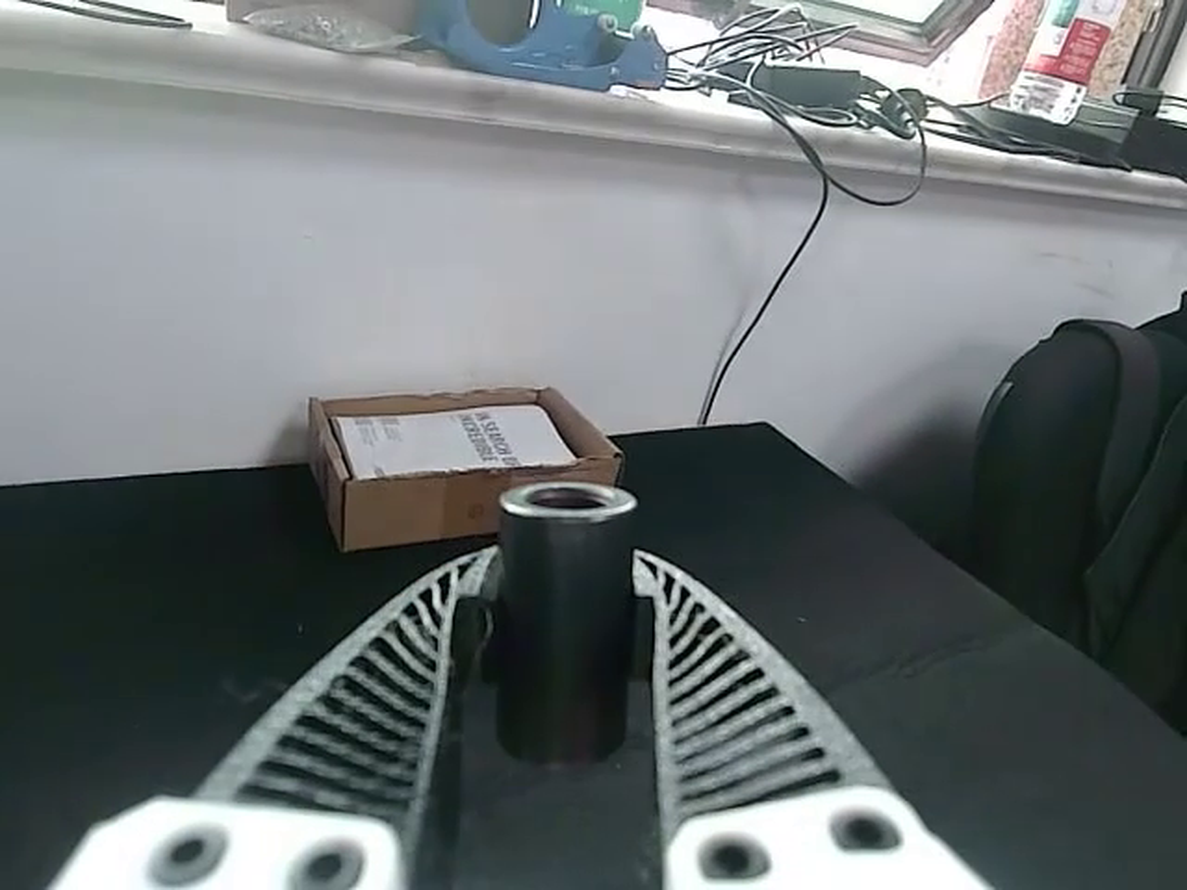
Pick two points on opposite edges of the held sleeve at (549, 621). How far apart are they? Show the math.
Real size ≈ 2.2 cm
Edge pixels: (491, 616), (635, 629)
Apparent size = sqrt((635 - 491)^2 + (629 - 616)^2) = 145 px
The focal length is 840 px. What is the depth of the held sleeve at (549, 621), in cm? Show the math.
Distance from the camera = focal length * real size / apparent size = 840 * 2.2 / 145 = 12.7 cm
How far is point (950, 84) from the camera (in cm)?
95.6
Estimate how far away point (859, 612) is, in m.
0.554
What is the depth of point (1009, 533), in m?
0.733
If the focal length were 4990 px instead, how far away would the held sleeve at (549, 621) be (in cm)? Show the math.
Distance from the camera = focal length * real size / apparent size = 4990 * 2.2 / 145 = 75.7 cm
